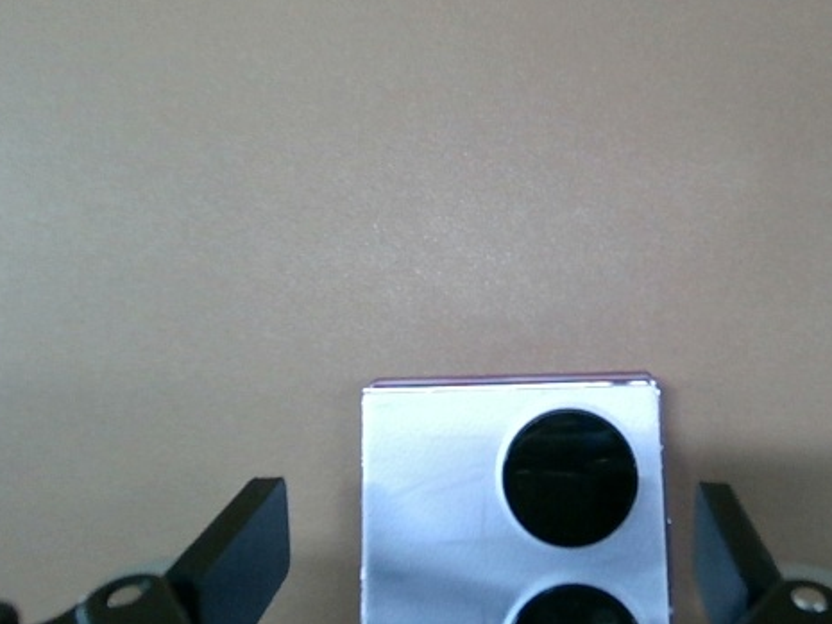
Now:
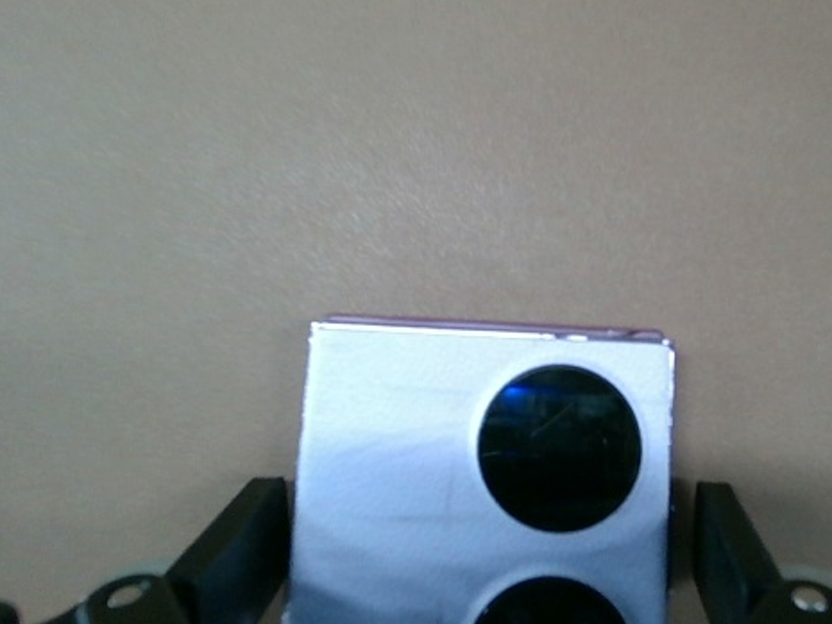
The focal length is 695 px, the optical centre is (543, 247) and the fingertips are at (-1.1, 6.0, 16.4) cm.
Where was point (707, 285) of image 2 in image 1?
[691, 325]
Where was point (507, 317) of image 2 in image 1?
[521, 368]
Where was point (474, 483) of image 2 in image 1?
[502, 510]
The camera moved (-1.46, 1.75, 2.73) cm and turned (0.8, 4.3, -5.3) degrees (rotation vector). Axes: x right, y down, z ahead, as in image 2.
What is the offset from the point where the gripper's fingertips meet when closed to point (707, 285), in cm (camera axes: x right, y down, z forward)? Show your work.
Same point in image 1: (691, 325)
Lens distortion: small
Corrected for the turn = (691, 325) rotated by (-0.8, -4.3, 5.3) degrees = (629, 345)
Parallax in x = 629 - 707 = -78 px
Pixels from centre = 629 - 543 = 86 px
Depth = (focal length * move right - pixels from centre * move ahead) / parallax = (695 * (-1.46) - 86 * 2.73) / (-78) = (-1014.7 - 234.78) / (-78) = -1249.48 / (-78) = 16.0 cm
Right of the camera = (x - centre x) * depth / focal length = (707 - 543) * 16.0 / 695 = 3.8 cm
Down from the camera = (y - centre y) * depth / focal length = (285 - 247) * 16.0 / 695 = 0.9 cm
Offset = (right, down, depth) - fingertips = (3.8, 0.9, 16.0) - (-1.1, 6.0, 16.4) = (4.9, -5.1, -0.4) cm
Between the fingers? no
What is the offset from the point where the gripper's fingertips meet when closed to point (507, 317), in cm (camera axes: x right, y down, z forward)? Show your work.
Same point in image 1: (521, 368)
Lens distortion: small
Corrected for the turn = (521, 368) rotated by (-0.8, -4.3, 5.3) degrees = (457, 374)
Parallax in y = 374 - 317 = 57 px
Pixels from centre = 374 - 247 = 127 px
Depth = (focal length * move down - pixels from centre * move ahead) / parallax = (695 * 1.75 - 127 * 2.73) / 57 = (1216.25 - 346.71) / 57 = 869.54 / 57 = 15.3 cm
Right of the camera = (x - centre x) * depth / focal length = (507 - 543) * 15.3 / 695 = -0.8 cm
Down from the camera = (y - centre y) * depth / focal length = (317 - 247) * 15.3 / 695 = 1.5 cm
Offset = (right, down, depth) - fingertips = (-0.8, 1.5, 15.3) - (-1.1, 6.0, 16.4) = (0.3, -4.5, -1.1) cm
Between the fingers? no
